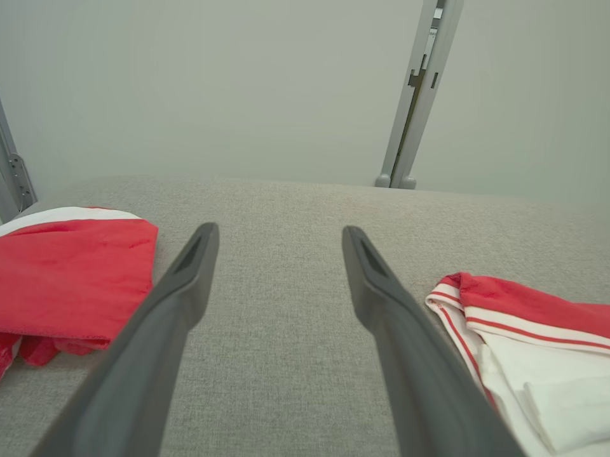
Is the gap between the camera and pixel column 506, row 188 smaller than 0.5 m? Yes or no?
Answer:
no
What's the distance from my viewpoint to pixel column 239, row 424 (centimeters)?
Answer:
about 17.6 cm
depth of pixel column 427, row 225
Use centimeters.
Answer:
about 38.0 cm
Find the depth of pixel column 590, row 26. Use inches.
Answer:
about 27.6 in
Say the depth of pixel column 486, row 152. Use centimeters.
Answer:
about 85.1 cm
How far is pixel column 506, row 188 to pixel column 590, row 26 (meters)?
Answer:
about 0.406 m
